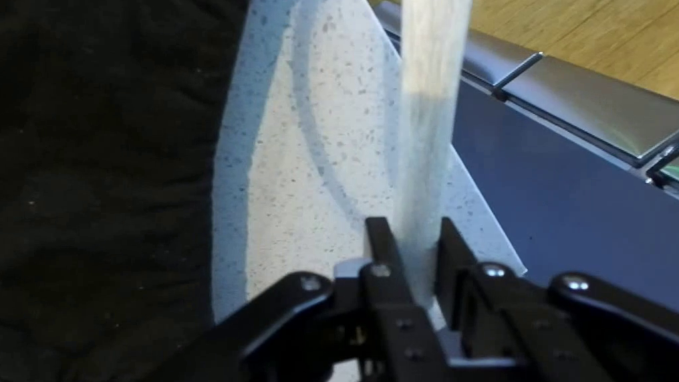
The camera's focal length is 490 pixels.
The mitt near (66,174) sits 22 cm from the camera.
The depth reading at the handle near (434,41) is 14 cm.
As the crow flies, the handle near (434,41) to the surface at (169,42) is 12 cm.
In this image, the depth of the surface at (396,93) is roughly 29 cm.
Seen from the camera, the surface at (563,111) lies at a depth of 53 cm.
